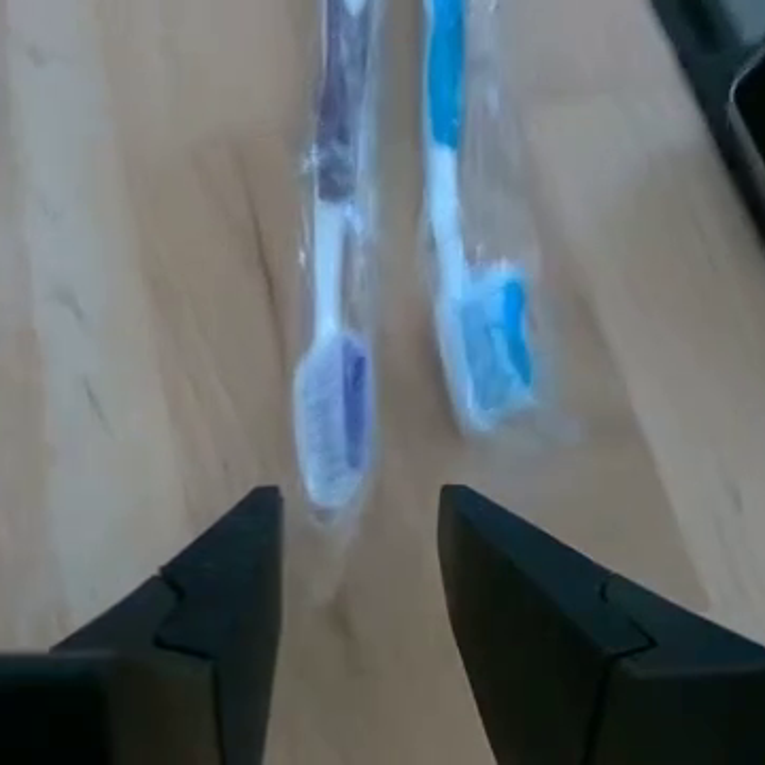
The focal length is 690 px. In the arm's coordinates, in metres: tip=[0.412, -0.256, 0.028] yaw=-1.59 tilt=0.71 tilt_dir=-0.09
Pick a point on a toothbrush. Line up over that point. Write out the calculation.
Toothbrush: pixel (332, 383)
Spot straight below the gripper: (336, 535)
Gap right in the picture ≈ -0.002 m
Gap up in the picture ≈ 0.028 m
Picture right, in the arm's axes = (cos(yaw), sin(yaw)) = (cos(-1.59), sin(-1.59)) = (-0.019, -1.000)
Picture up, in the arm's axes = (-sin(yaw), cos(yaw)) = (1.000, -0.019)
Move = gap right * picture right + gap up * picture up = -0.002 * (-0.019, -1.000) + 0.028 * (1.000, -0.019) = (0.028, 0.001) m
New position = tip + move = (0.412, -0.256) + (0.028, 0.001) = (0.440, -0.255) m
Length of the move = sqrt(0.028^2 + 0.001^2) = 0.028 m
Lined up before moving (within 0.02 m)? 0.028 >= 0.02, so no
